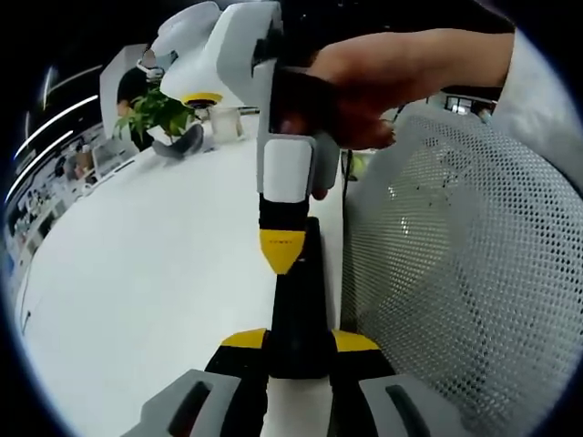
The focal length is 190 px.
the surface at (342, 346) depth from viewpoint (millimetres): 80
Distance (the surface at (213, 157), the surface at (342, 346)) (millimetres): 487
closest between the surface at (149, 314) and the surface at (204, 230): surface at (149, 314)
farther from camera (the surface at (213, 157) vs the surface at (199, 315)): surface at (213, 157)
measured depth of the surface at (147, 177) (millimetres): 386
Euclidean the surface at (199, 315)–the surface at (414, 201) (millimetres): 199
